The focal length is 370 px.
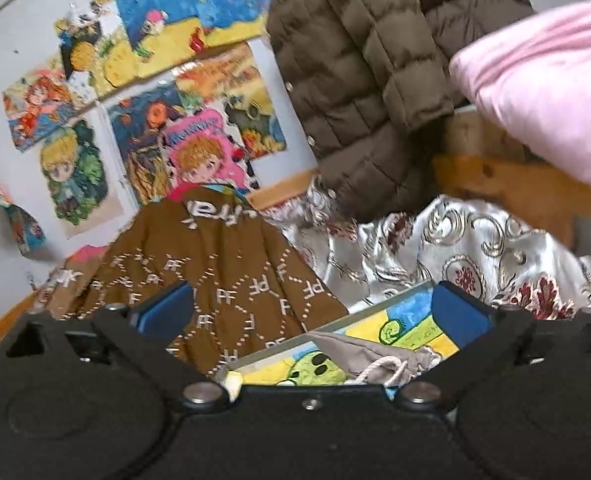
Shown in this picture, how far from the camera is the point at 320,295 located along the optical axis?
2.087 ft

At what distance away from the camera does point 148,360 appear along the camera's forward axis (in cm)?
7.1

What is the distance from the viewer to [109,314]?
0.290 ft

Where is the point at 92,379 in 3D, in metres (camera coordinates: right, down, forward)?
(-0.039, 0.027, 0.060)

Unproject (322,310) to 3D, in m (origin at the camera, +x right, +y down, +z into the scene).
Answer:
(0.044, 0.116, 0.606)

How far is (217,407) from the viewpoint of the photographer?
0.198ft

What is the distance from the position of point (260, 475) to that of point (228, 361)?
52.2cm

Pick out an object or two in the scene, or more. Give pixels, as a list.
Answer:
- tray (369, 314)

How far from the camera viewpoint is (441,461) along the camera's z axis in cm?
4.5

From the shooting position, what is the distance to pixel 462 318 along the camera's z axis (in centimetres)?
10.5

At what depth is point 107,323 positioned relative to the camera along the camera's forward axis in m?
0.084

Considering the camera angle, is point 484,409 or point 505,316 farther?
point 505,316

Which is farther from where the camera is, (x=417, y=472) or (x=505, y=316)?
(x=505, y=316)

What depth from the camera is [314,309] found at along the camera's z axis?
60.3 cm

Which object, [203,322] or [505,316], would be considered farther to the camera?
[203,322]

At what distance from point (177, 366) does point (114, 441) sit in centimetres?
2.5

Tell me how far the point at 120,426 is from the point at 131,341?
0.097 ft

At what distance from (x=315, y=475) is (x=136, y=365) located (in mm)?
43
